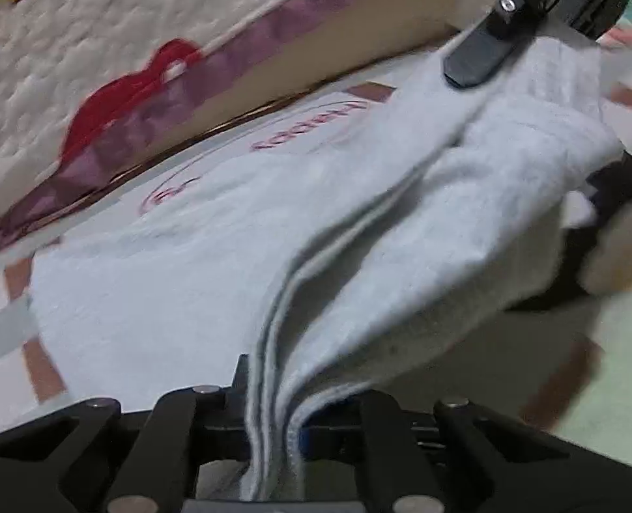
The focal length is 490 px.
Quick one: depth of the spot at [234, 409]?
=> About 10.1cm.
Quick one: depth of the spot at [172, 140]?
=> About 52.3cm.
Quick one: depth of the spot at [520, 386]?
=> About 23.6cm.
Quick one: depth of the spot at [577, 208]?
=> About 33.9cm.
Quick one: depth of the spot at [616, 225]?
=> About 31.7cm.
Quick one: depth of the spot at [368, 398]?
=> About 10.3cm.
